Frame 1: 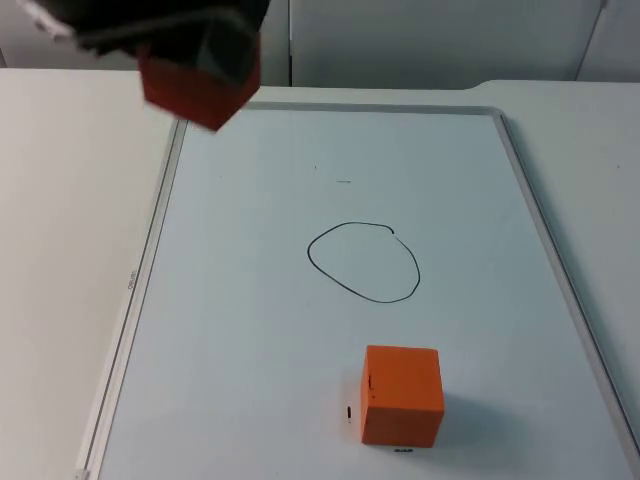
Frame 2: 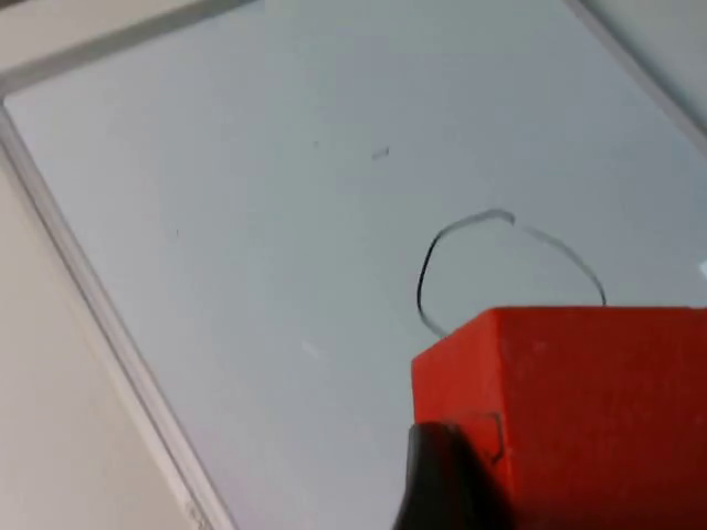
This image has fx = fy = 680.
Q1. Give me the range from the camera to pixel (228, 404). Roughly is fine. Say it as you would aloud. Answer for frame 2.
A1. thirteen inches

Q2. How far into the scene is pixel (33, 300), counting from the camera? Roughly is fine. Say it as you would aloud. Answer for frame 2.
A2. fourteen inches

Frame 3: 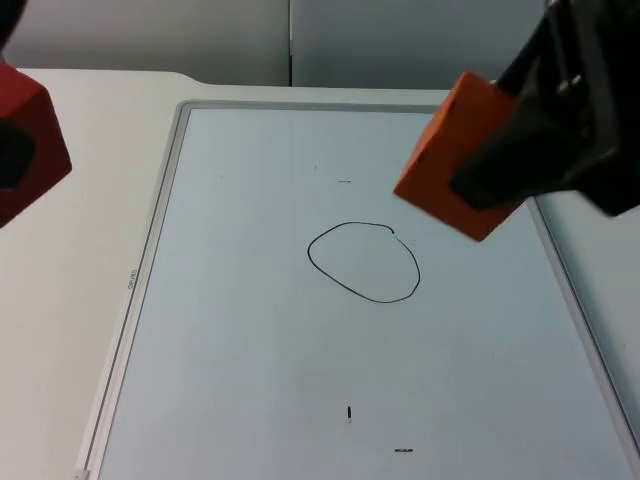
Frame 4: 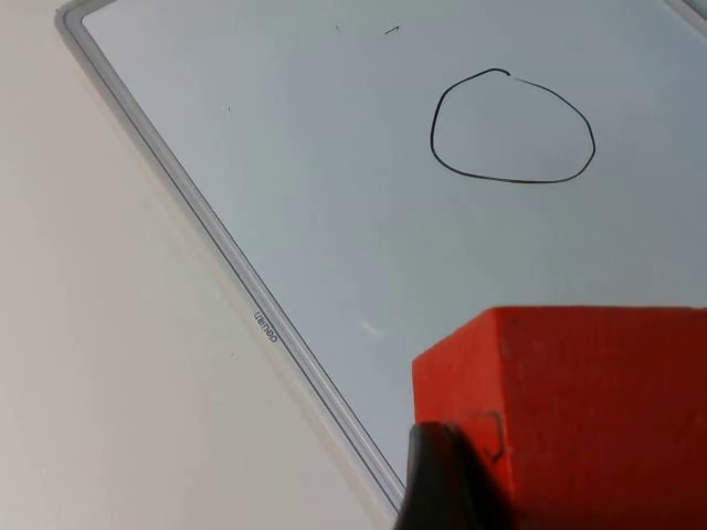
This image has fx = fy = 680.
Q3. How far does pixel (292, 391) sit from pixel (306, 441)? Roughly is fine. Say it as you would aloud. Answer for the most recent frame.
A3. one inch

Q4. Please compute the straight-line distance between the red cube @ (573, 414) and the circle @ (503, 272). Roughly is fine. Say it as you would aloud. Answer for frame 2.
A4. twelve inches

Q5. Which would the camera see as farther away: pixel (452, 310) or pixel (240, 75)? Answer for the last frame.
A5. pixel (240, 75)

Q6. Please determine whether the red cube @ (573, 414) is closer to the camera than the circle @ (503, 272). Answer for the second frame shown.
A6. yep

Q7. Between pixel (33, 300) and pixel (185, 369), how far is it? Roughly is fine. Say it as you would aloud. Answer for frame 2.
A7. three inches

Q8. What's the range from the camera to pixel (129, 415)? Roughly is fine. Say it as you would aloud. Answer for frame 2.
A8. thirteen inches

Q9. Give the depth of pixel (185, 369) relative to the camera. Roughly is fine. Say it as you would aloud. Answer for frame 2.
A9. fourteen inches

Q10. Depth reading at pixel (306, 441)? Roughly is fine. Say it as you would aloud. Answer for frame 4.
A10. fifteen inches

